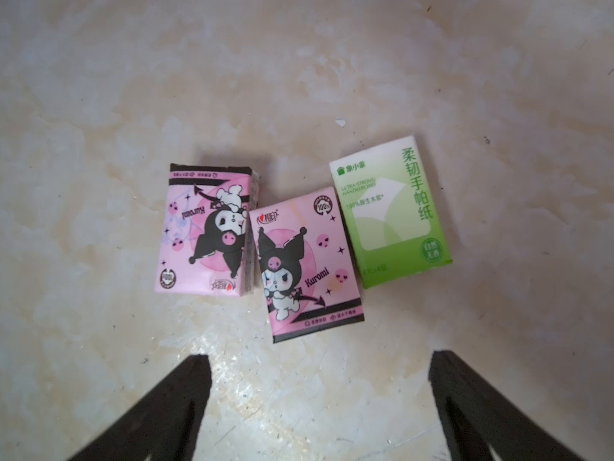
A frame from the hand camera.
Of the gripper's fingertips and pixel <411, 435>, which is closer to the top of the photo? the gripper's fingertips
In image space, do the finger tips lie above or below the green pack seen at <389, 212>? below
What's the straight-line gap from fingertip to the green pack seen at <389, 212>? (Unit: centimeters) 9.2
